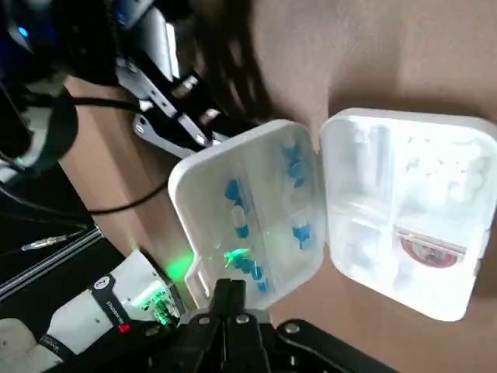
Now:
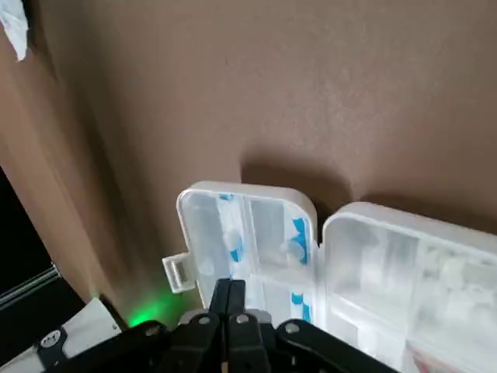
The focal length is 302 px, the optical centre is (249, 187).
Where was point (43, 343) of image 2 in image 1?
[95, 286]
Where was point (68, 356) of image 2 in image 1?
[117, 296]
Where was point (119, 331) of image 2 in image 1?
[159, 278]
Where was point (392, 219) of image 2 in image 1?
[378, 116]
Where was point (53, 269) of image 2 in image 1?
[97, 230]
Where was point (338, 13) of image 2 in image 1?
out of view
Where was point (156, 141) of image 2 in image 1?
hidden
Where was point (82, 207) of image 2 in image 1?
[118, 162]
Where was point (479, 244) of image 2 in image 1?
[447, 124]
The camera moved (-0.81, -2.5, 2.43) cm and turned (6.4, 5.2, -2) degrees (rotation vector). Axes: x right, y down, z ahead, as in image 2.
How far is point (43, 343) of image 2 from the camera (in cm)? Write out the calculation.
Match in image 1: (95, 286)
Lens distortion: small
Corrected for the turn = (95, 286) rotated by (-6.4, -5.2, 2) degrees = (46, 325)
Parallax in y = 325 − 343 = -18 px
Pixels from centre = 325 − 187 = 138 px
Depth = (focal length × move down − pixels from centre × move ahead) / parallax = (302 × (-2.5) − 138 × 2.43) / (-18) = (-755 − 335.34) / (-18) = -1090.34 / (-18) = 60.6 cm
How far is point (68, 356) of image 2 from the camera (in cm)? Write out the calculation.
Match in image 1: (117, 296)
Lens distortion: small
Corrected for the turn = (117, 296) rotated by (-6.4, -5.2, 2) degrees = (70, 337)
Parallax in y = 337 − 356 = -19 px
Pixels from centre = 337 − 187 = 150 px
Depth = (focal length × move down − pixels from centre × move ahead) / parallax = (302 × (-2.5) − 150 × 2.43) / (-19) = (-755 − 364.5) / (-19) = -1119.5 / (-19) = 58.9 cm
